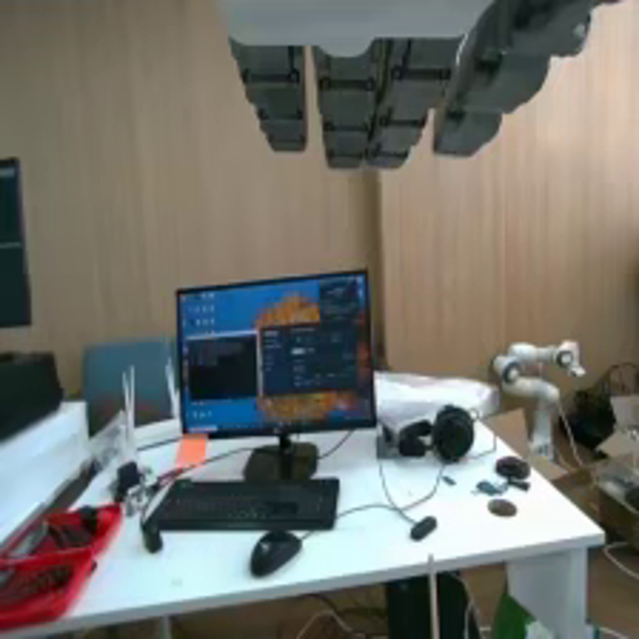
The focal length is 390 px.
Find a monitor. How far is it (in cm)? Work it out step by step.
Position in the image: (283, 358)
Opposite edges: (180, 380), (371, 371)
Size in the image = √((371 − 180)² + (380 − 371)²) = 191 px
Actual size ≈ 53.6 cm
Distance from the camera = focal length × actual size / size in the image = 390 × 53.6 / 191 = 109.4 cm
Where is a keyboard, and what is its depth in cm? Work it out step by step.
Position in the image: (312, 503)
Opposite edges: (161, 504), (335, 504)
Size in the image = 335 − 161 = 174 px
Actual size ≈ 42.7 cm
Distance from the camera = focal length × actual size / size in the image = 390 × 42.7 / 174 = 95.7 cm
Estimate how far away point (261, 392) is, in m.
1.084
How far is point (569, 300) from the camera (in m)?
2.753
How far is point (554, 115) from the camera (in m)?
2.649
